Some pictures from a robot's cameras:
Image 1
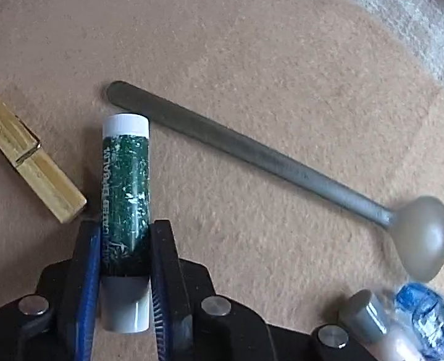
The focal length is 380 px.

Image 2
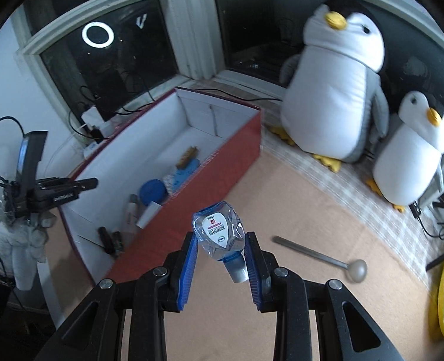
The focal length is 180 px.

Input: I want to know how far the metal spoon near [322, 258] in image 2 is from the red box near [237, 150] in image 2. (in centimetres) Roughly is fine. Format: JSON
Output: {"estimate_cm": 19}
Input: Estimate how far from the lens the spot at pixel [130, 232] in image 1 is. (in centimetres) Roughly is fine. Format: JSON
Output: {"estimate_cm": 11}
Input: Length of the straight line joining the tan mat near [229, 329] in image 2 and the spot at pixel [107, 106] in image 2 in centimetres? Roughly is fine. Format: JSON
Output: {"estimate_cm": 51}
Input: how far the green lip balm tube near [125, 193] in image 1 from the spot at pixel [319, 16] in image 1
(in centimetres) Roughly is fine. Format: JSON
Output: {"estimate_cm": 12}
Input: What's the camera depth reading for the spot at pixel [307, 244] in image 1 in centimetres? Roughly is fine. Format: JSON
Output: {"estimate_cm": 14}
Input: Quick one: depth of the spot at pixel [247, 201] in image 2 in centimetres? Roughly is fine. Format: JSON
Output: {"estimate_cm": 28}
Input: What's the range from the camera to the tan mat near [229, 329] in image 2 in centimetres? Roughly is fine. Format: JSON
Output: {"estimate_cm": 18}
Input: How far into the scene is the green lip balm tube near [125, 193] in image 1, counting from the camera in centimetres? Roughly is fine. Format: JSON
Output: {"estimate_cm": 11}
